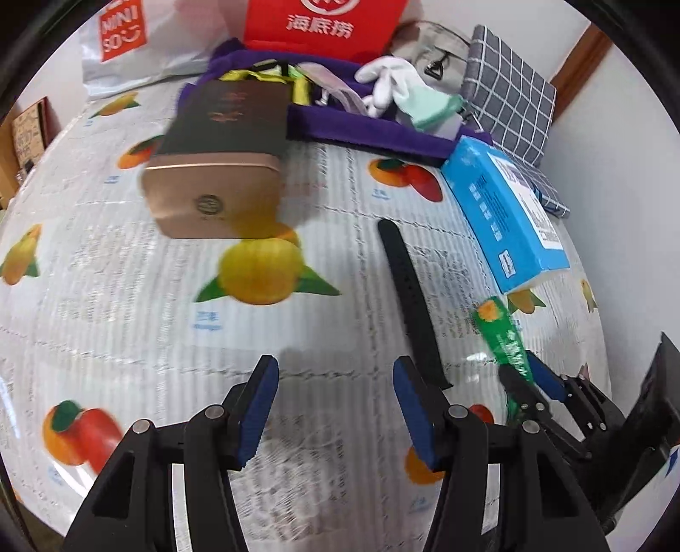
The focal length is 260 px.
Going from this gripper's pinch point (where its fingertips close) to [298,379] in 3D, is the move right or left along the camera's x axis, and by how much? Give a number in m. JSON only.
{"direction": "left", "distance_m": 0.020}

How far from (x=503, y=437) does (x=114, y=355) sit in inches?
7.51

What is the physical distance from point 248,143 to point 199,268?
80 millimetres

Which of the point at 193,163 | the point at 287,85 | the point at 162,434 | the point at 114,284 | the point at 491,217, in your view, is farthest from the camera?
the point at 491,217

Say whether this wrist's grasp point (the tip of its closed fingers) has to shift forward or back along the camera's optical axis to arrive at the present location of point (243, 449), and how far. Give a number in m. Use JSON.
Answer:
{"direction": "back", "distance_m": 0.064}

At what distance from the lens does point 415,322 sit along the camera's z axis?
168 millimetres

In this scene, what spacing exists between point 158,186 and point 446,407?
0.165 meters

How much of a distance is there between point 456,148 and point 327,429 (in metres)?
0.278

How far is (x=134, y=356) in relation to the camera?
0.372ft

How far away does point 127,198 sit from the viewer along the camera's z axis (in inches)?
5.81

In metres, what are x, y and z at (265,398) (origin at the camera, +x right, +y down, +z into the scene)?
(-0.028, 0.042, 0.097)

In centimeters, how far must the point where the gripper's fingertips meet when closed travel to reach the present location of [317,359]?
1.7

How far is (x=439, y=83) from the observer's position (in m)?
0.310

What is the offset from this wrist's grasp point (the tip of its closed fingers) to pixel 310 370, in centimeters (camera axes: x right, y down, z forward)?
(-1.4, 0.7, 1.1)

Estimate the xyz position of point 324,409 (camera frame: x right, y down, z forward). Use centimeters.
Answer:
(-0.6, 6.3, 13.4)

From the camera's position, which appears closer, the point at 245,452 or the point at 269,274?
the point at 245,452

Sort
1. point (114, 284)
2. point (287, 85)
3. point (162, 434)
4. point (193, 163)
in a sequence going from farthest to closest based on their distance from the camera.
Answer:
point (287, 85) → point (114, 284) → point (193, 163) → point (162, 434)

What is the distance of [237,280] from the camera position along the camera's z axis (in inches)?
5.91

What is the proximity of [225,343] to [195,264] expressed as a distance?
55 millimetres

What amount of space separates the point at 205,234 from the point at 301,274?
6.9 cm

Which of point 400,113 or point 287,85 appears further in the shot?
point 400,113

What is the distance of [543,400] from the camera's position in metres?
0.134

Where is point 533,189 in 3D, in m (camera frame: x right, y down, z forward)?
(0.307, -0.164, 0.294)

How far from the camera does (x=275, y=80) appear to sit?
21.0 cm

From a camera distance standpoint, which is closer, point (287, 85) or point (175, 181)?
point (175, 181)

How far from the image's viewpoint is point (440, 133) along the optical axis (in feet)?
0.780

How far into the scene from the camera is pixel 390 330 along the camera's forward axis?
0.164 m
